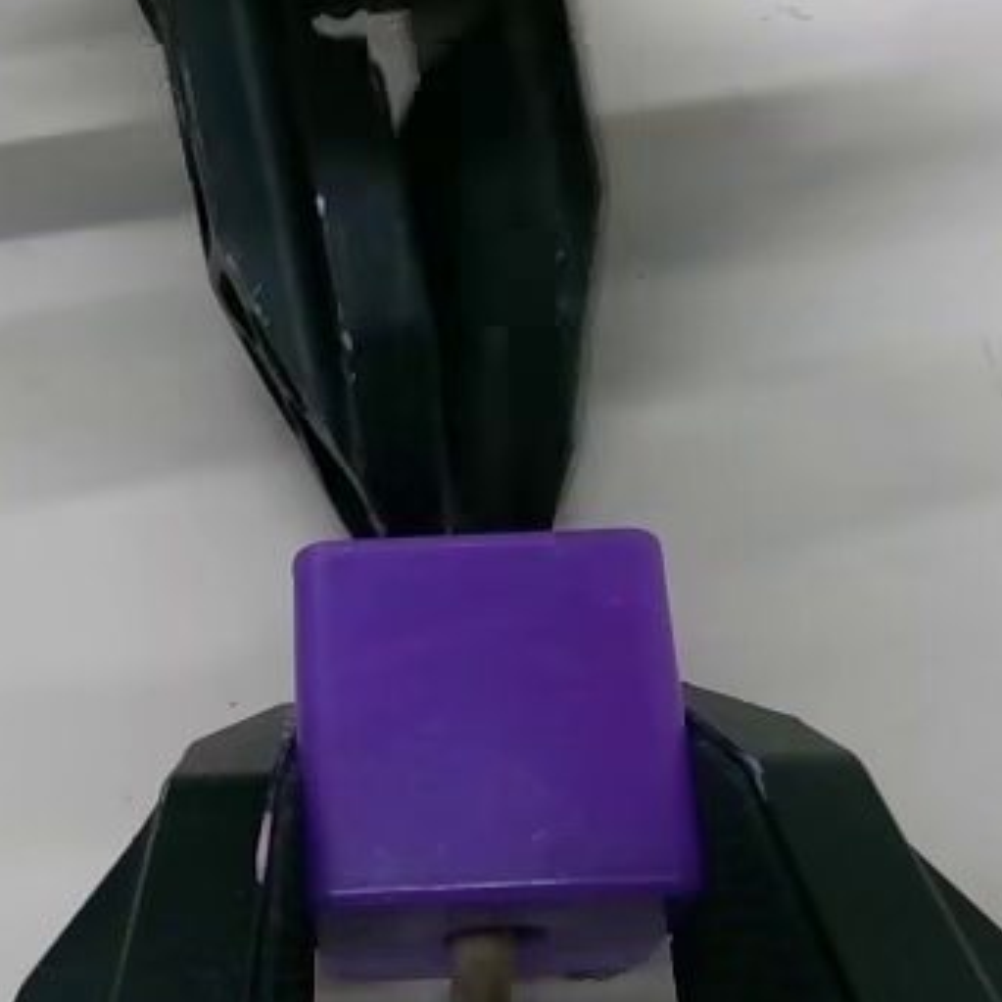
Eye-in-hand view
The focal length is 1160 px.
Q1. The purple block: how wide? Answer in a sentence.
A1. It measures about 27 mm.

